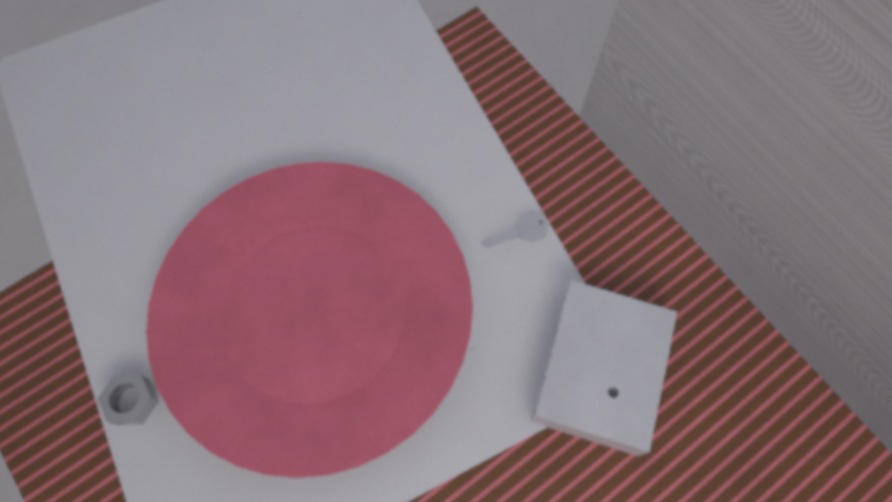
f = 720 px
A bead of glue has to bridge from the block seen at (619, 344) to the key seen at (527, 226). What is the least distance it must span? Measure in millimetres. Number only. 46
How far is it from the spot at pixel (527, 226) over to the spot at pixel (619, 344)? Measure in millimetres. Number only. 120
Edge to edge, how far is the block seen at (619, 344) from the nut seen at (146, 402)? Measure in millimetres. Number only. 267
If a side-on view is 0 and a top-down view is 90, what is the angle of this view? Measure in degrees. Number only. 70
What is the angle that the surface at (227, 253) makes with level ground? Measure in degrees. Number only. 18
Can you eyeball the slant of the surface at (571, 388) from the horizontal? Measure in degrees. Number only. 0
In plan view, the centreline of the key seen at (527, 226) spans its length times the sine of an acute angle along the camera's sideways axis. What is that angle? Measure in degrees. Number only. 70
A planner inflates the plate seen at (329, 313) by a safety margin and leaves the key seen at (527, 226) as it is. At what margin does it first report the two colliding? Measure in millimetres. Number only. 23
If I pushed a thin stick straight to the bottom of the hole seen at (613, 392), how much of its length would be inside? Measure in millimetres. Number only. 12
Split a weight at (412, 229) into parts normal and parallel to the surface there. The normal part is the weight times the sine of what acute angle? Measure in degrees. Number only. 80
